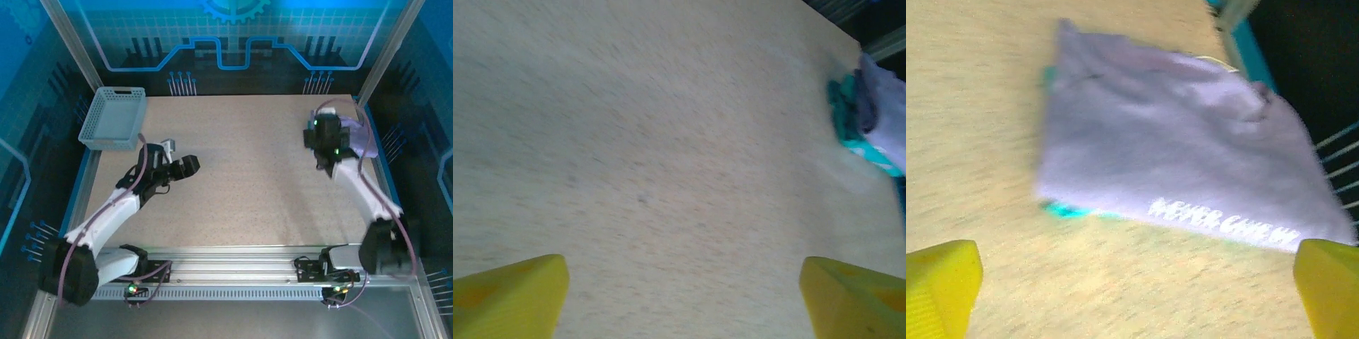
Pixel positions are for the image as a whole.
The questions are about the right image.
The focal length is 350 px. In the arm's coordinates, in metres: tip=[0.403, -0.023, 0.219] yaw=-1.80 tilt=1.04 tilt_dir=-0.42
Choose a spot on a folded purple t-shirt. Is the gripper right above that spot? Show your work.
Folded purple t-shirt: at (1175, 151)
Going straight down, the gripper lands at: (1051, 313)
Error right in the picture ≈ 0.068 m
Error up in the picture ≈ 0.103 m
Picture right, in the arm's axes = (cos(yaw), sin(yaw)) = (cos(-1.80), sin(-1.80)) = (-0.227, -0.974)
Picture up, in the arm's axes = (-sin(yaw), cos(yaw)) = (0.974, -0.227)
Move = error right × picture right + error up × picture up = 0.068 × (-0.227, -0.974) + 0.103 × (0.974, -0.227) = (0.085, -0.090) m
Goal = tip + move = (0.403, -0.023) + (0.085, -0.090) = (0.488, -0.113) m
Distance to move = √(0.085² + (-0.090)²) = 0.124 m
Lined up (within 0.02 m)? 0.124 ≥ 0.02, so no
